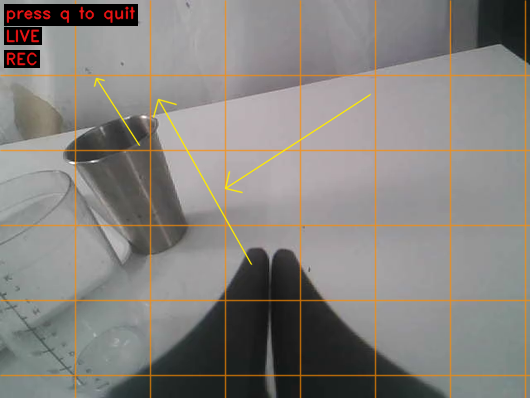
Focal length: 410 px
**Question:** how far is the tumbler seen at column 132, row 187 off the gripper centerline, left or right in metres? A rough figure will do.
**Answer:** left: 0.13 m

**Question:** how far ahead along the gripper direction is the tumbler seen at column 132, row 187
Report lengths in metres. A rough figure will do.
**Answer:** 0.28 m

